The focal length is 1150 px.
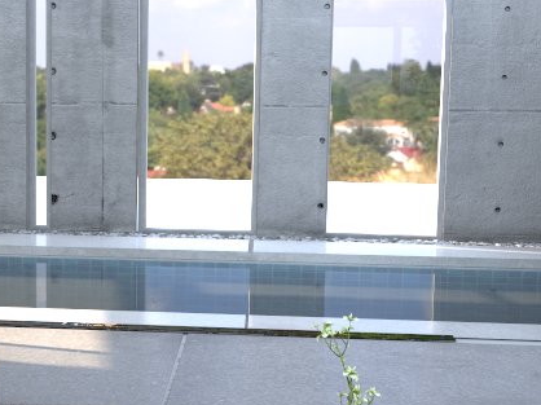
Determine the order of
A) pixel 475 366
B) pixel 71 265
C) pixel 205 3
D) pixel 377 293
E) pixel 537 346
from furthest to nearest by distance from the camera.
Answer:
1. pixel 205 3
2. pixel 71 265
3. pixel 377 293
4. pixel 537 346
5. pixel 475 366

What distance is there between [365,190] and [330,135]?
0.63 m

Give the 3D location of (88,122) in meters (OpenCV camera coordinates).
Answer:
(-1.77, -0.78, 11.07)

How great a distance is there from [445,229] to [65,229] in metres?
3.67

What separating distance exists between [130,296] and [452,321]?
90.2 inches

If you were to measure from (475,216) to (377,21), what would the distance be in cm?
207

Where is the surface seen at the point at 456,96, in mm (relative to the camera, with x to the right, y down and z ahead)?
(1718, -991, 11058)

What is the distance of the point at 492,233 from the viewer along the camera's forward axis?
36.8 feet

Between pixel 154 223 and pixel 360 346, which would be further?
pixel 154 223

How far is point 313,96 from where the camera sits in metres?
11.0

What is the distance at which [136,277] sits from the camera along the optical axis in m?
9.18

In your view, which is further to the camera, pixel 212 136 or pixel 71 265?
pixel 212 136

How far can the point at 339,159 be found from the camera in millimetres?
11193

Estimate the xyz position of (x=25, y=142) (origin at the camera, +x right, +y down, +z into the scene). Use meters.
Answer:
(-2.40, -0.59, 11.08)

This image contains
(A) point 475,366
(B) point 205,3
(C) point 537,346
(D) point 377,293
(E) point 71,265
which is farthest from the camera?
(B) point 205,3

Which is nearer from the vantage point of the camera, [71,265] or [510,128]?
[71,265]

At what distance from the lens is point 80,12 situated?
10949 mm

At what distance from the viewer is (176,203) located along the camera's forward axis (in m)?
11.2

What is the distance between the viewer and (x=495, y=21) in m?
11.0

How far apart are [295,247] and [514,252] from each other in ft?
6.34

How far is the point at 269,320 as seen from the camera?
7.45 metres

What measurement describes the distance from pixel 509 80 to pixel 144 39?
3.44 metres

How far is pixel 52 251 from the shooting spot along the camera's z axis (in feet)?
33.5
